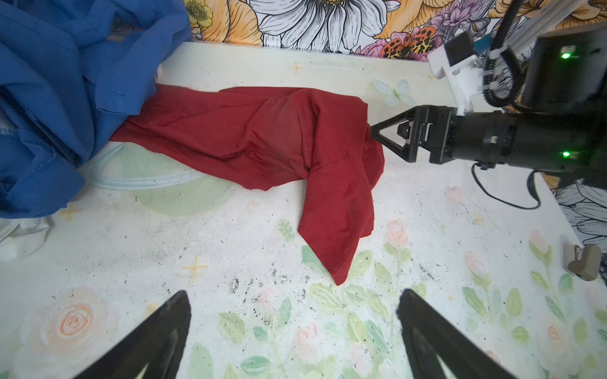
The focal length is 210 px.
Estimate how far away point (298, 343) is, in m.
0.292
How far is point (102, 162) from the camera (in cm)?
32.7
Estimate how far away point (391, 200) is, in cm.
41.0
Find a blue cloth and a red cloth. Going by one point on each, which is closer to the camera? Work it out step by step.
Blue cloth: at (76, 79), depth ≈ 28.0 cm
Red cloth: at (262, 137), depth ≈ 35.2 cm
Comparison: 28.0 < 35.2
Closer to the camera: blue cloth
